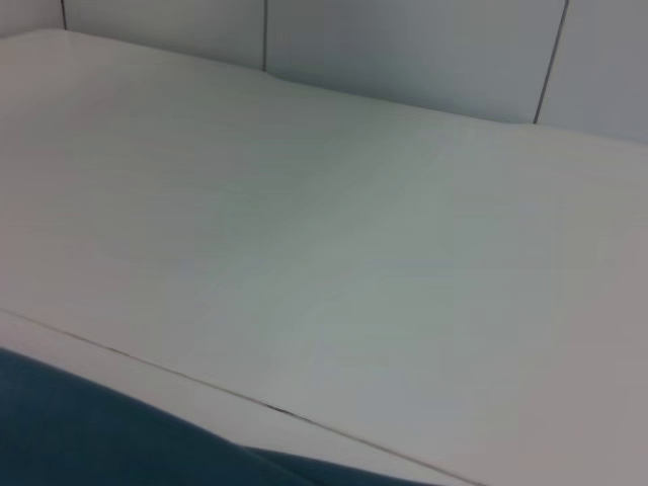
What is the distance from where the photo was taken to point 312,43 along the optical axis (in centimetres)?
82.4

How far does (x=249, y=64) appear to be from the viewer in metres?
0.885

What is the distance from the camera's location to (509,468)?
0.319 metres

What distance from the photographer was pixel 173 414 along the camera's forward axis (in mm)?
331

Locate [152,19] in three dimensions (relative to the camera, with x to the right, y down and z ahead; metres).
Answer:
(-0.262, -0.335, 0.917)

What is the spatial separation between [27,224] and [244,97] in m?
0.378

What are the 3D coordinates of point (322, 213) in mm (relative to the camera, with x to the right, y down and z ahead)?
(-6, -29, 541)

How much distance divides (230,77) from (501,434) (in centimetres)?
66.8

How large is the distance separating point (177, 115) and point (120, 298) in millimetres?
361

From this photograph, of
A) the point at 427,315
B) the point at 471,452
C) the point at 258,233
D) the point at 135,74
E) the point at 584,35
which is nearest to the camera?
the point at 471,452

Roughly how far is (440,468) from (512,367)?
10.0 centimetres

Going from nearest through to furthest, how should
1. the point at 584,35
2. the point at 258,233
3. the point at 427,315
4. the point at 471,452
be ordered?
the point at 471,452 → the point at 427,315 → the point at 258,233 → the point at 584,35

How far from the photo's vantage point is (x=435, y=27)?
755mm

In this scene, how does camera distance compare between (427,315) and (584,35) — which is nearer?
(427,315)

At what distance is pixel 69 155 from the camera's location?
0.604 m

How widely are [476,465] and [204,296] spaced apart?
20.9cm

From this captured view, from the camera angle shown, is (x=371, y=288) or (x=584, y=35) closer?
(x=371, y=288)

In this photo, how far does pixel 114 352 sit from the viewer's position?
0.369m

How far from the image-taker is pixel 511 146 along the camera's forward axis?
0.724 m

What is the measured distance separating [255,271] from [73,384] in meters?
0.152

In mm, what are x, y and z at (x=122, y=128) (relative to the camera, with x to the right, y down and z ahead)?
(-228, -129, 677)

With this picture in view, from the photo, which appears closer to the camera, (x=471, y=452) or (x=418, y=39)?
(x=471, y=452)

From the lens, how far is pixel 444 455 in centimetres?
32.2
